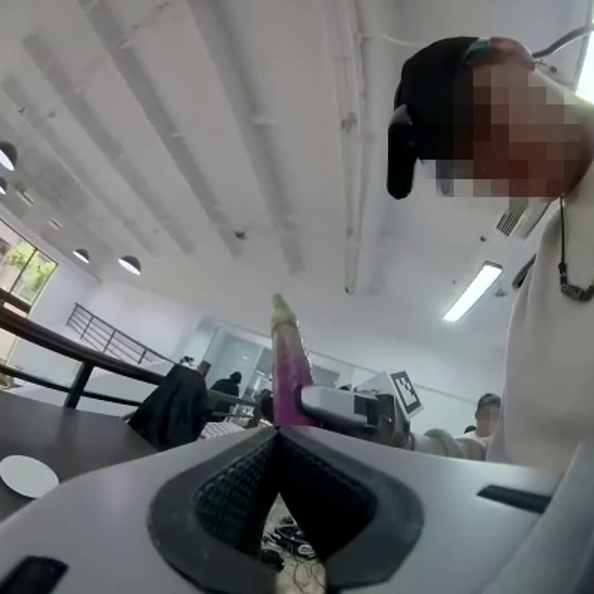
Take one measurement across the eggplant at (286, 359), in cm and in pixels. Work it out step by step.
Physical size ≈ 3.6 cm
Edge pixels: (271, 360), (307, 359)
Apparent size = √((307 - 271)² + (360 - 359)²) = 36 px
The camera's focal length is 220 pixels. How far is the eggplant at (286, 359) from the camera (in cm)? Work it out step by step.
Distance = focal length · physical size / apparent size = 220 · 3.6 / 36 = 22.0 cm
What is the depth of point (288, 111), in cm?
183.6
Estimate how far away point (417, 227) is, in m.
2.28
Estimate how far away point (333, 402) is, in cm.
19.0
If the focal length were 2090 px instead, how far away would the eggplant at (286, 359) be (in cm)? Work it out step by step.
Distance = focal length · physical size / apparent size = 2090 · 3.6 / 36 = 209.0 cm
